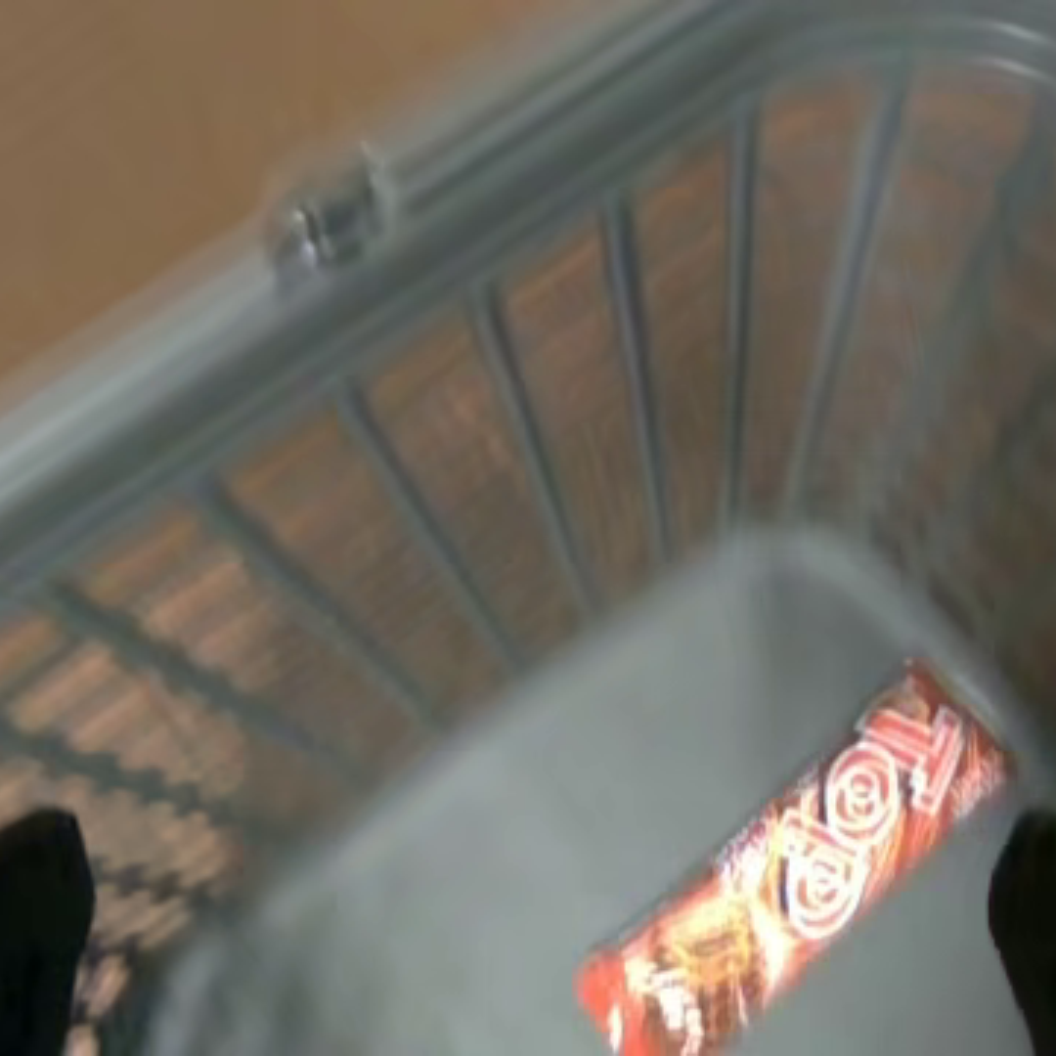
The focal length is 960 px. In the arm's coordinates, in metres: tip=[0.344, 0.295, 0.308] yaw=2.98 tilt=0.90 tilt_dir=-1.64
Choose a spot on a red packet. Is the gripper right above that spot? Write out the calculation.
Red packet: at (679, 984)
Where the gripper would land: (615, 949)
Gap right in the image ≈ 0.022 m
Gap up in the image ≈ -0.012 m
Image right, in the arm's axes = (cos(yaw), sin(yaw)) = (cos(2.98), sin(2.98)) = (-0.987, 0.161)
Image up, in the arm's axes = (-sin(yaw), cos(yaw)) = (-0.161, -0.987)
Move = gap right × image right + gap up × image up = 0.022 × (-0.987, 0.161) + (-0.012) × (-0.161, -0.987) = (-0.020, 0.015) m
Goal = tip + move = (0.344, 0.295) + (-0.020, 0.015) = (0.324, 0.310) m
Distance to move = √((-0.020)² + 0.015²) = 0.025 m
Lined up (within 0.02 m)? 0.025 ≥ 0.02, so no
